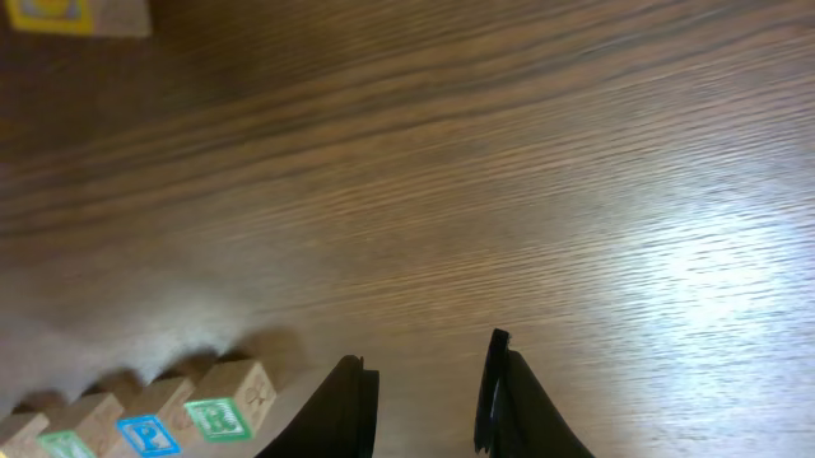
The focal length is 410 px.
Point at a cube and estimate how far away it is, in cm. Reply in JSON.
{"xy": [231, 401], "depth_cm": 21.0}
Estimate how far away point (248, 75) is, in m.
0.172
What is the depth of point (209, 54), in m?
0.170
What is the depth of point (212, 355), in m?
0.240
